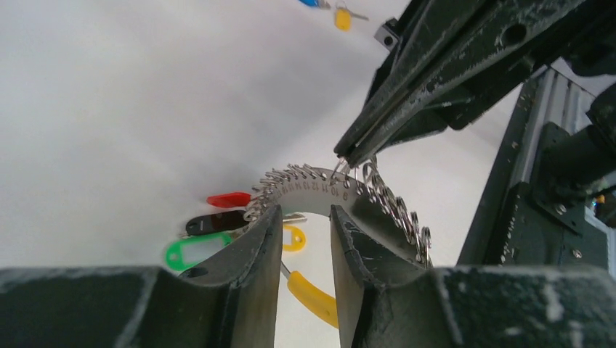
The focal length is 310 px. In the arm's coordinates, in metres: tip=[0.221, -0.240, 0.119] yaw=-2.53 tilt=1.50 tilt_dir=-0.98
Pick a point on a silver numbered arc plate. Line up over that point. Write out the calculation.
Silver numbered arc plate: pixel (306, 193)
Going straight down, the gripper lands at: (265, 280)
Gap right in the image ≈ 0.004 m
Gap up in the image ≈ 0.020 m
Image right, in the arm's axes = (cos(yaw), sin(yaw)) = (cos(-2.53), sin(-2.53)) = (-0.819, -0.574)
Image up, in the arm's axes = (-sin(yaw), cos(yaw)) = (0.574, -0.819)
Move = gap right × image right + gap up × image up = 0.004 × (-0.819, -0.574) + 0.020 × (0.574, -0.819) = (0.008, -0.019) m
Target = tip + move = (0.221, -0.240) + (0.008, -0.019) = (0.229, -0.259) m
Distance to move = √(0.008² + (-0.019)²) = 0.021 m
Lined up before the move (within 0.02 m)? 0.021 ≥ 0.02, so no
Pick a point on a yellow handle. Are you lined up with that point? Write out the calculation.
Yellow handle: pixel (300, 286)
Going straight down, the gripper lands at: (265, 280)
Gap right in the image ≈ 0.016 m
Gap up in the image ≈ -0.014 m
Image right, in the arm's axes = (cos(yaw), sin(yaw)) = (cos(-2.53), sin(-2.53)) = (-0.819, -0.574)
Image up, in the arm's axes = (-sin(yaw), cos(yaw)) = (0.574, -0.819)
Move = gap right × image right + gap up × image up = 0.016 × (-0.819, -0.574) + (-0.014) × (0.574, -0.819) = (-0.021, 0.002) m
Target = tip + move = (0.221, -0.240) + (-0.021, 0.002) = (0.200, -0.238) m
Distance to move = √((-0.021)² + 0.002²) = 0.021 m
Lined up (within 0.02 m)? 0.021 ≥ 0.02, so no
